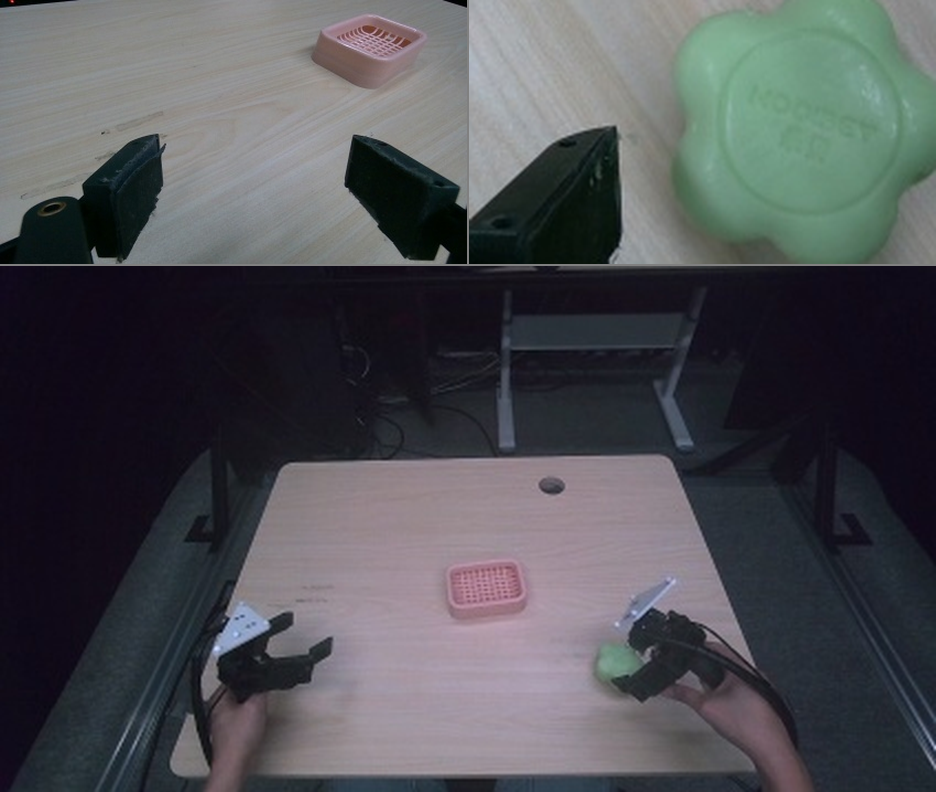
Query: From point (589, 200), how far is the green flower-shaped soap seen at (811, 141)?
[A] 0.17 m
[B] 0.09 m
[C] 0.05 m
[D] 0.31 m
Result: C
Query: Distance of the green flower-shaped soap seen at (811, 141) from the lens?
[A] 0.11 m
[B] 0.17 m
[C] 0.07 m
Result: A
Query: Distance between point (525, 77) and point (837, 155) please
[A] 0.28 m
[B] 0.09 m
[C] 0.16 m
[D] 0.05 m
Result: B
Query: Is point (780, 19) nearer to the camera than point (525, 77), or the other way round?
[A] point (780, 19)
[B] point (525, 77)
Result: A
Query: Point (917, 101) — depth?
[A] 0.33 m
[B] 0.16 m
[C] 0.23 m
[D] 0.11 m
Result: D
Query: which of point (596, 105) and point (837, 155) does the camera see from farther away
[A] point (837, 155)
[B] point (596, 105)
Result: B
Query: Which is more close to camera, point (589, 200) or point (856, 212)?
[A] point (589, 200)
[B] point (856, 212)
Result: A
